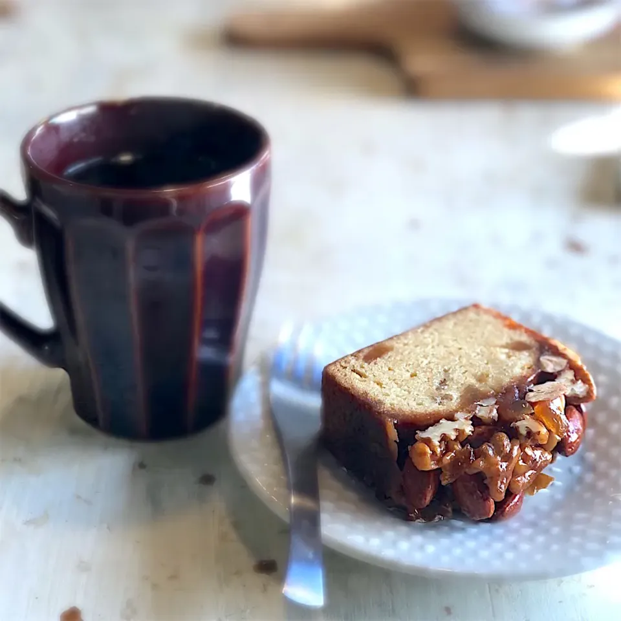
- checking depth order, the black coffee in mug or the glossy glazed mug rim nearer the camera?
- The glossy glazed mug rim
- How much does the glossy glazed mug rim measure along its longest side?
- 80 millimetres
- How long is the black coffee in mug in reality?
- 71 millimetres
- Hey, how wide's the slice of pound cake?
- 87 millimetres
